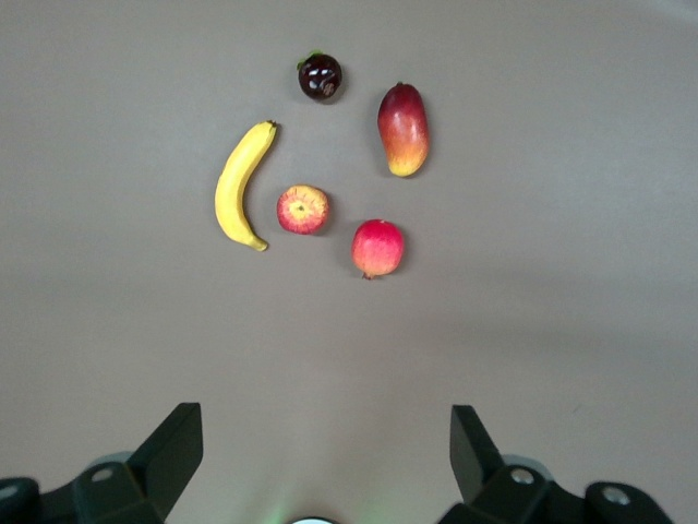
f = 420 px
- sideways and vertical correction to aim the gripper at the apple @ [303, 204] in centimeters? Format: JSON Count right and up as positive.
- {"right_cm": -5.8, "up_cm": 11.0}
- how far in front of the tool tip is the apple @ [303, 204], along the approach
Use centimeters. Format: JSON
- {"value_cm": 43.2}
